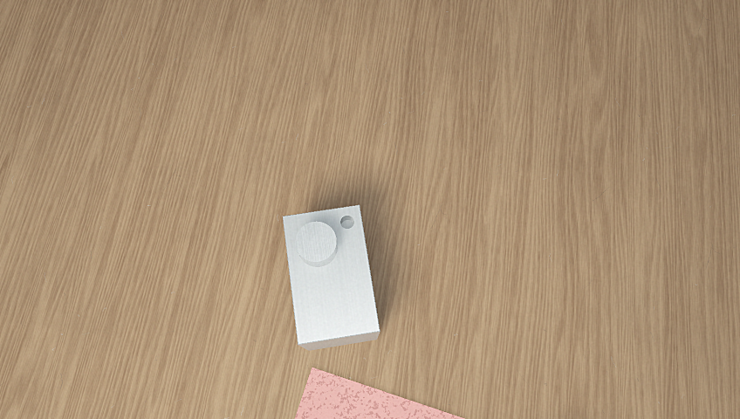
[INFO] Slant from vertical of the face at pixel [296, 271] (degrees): 90
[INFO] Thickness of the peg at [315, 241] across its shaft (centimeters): 2.5
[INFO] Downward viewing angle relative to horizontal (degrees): 73
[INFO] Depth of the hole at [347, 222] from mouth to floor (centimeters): 1.1
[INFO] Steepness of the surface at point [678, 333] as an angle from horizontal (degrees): 0
